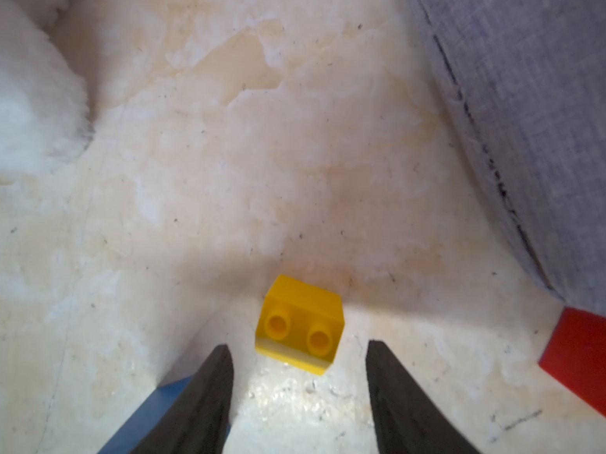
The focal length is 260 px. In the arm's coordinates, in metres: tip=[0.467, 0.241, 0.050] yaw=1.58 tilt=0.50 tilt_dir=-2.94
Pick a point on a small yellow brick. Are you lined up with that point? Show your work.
Small yellow brick: at (299, 325)
Going straight down, the gripper lands at: (299, 358)
Error right in the picture: about 0.000 m
Error up in the picture: about 0.011 m
Picture right, in the arm's axes = (cos(yaw), sin(yaw)) = (cos(1.58), sin(1.58)) = (-0.009, 1.000)
Picture up, in the arm's axes = (-sin(yaw), cos(yaw)) = (-1.000, -0.009)
Move = error right * picture right + error up * picture up = 0.000 * (-0.009, 1.000) + 0.011 * (-1.000, -0.009) = (-0.011, 0.000) m
Goal = tip + move = (0.467, 0.241) + (-0.011, 0.000) = (0.456, 0.241) m
Length of the move = sqrt((-0.011)^2 + 0.000^2) = 0.011 m
Lined up (within 0.02 m)? 0.011 < 0.02, so yes
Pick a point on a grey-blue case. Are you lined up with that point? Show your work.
Grey-blue case: at (552, 127)
Going straight down, the gripper lands at: (299, 358)
Error right in the picture: about 0.082 m
Error up in the picture: about 0.077 m
Picture right, in the arm's axes = (cos(yaw), sin(yaw)) = (cos(1.58), sin(1.58)) = (-0.009, 1.000)
Picture up, in the arm's axes = (-sin(yaw), cos(yaw)) = (-1.000, -0.009)
Move = error right * picture right + error up * picture up = 0.082 * (-0.009, 1.000) + 0.077 * (-1.000, -0.009) = (-0.078, 0.081) m
Goal = tip + move = (0.467, 0.241) + (-0.078, 0.081) = (0.389, 0.322) m
Length of the move = sqrt((-0.078)^2 + 0.081^2) = 0.112 m
Lined up (within 0.02 m)? 0.112 >= 0.02, so no
